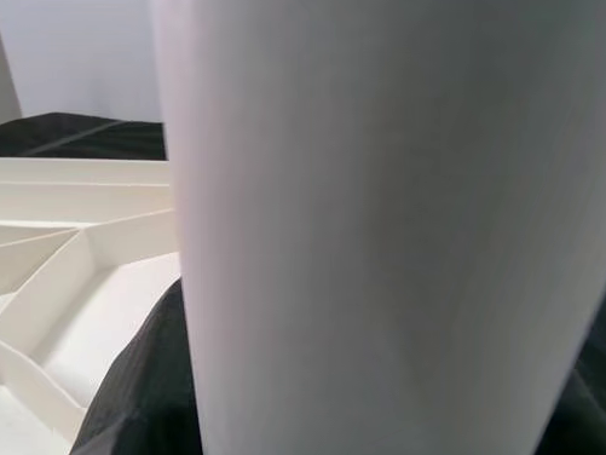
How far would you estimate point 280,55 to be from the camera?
0.045 metres

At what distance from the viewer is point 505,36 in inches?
1.67

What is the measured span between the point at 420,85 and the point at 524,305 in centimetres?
2.7

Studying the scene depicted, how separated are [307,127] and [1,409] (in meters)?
0.243

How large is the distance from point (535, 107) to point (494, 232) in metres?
0.012

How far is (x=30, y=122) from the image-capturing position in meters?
0.775

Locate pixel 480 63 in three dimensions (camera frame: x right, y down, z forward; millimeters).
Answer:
(16, -14, 43)

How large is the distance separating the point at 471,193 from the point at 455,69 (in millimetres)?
12

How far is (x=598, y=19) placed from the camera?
0.140ft

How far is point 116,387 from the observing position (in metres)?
0.061

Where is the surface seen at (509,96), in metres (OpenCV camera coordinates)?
(0.019, -0.012, 0.044)

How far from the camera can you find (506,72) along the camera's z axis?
1.71 inches

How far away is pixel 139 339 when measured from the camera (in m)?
0.069

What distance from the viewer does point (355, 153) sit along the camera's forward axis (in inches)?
1.83

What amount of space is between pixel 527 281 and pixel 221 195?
34 mm

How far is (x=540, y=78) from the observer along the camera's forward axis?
4.4 centimetres

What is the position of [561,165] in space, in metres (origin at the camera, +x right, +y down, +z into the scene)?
(0.025, -0.006, 0.047)
